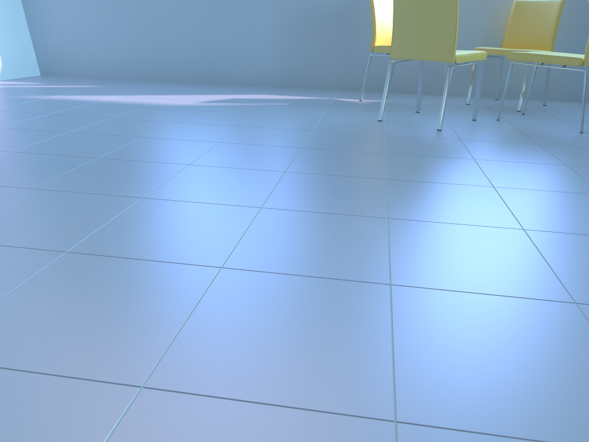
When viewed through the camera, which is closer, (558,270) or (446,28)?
(558,270)

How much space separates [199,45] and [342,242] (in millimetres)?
3419

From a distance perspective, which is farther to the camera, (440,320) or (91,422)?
(440,320)

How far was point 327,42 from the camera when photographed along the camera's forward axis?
13.1 ft

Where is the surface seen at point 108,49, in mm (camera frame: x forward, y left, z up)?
(4300, 1569, 1448)

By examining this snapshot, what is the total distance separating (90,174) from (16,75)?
3.15 meters

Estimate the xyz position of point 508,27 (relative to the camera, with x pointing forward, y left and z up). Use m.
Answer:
(3.62, -1.52, 1.37)

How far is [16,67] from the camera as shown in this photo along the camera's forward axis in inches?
165

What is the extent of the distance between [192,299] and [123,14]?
12.8ft

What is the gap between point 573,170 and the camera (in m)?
1.94

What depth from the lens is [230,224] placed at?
1309 millimetres

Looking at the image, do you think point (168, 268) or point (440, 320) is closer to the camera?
point (440, 320)

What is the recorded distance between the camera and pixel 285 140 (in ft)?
7.50

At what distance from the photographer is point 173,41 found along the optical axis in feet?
13.7

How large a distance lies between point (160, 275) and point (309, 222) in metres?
0.45

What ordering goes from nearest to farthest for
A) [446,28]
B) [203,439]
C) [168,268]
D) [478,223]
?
[203,439], [168,268], [478,223], [446,28]

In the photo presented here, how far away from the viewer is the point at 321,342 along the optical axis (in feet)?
2.74

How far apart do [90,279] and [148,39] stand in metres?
3.68

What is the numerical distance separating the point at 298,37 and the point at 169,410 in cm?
376

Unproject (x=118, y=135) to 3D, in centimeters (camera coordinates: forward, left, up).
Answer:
(227, 78, 38)

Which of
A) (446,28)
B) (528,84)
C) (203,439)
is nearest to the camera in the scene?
(203,439)

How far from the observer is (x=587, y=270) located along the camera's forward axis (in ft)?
3.68

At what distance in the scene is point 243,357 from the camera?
79cm
